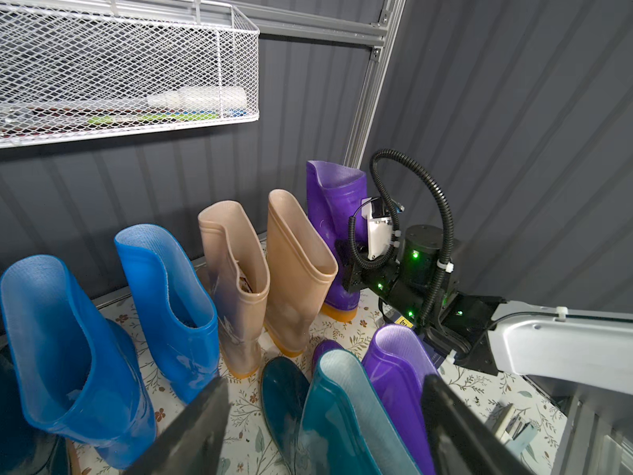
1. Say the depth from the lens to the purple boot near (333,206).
0.404 m
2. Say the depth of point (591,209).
0.439 m
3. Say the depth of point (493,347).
0.272 m
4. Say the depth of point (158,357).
0.374 m
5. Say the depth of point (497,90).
0.486 m
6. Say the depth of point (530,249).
0.527 m
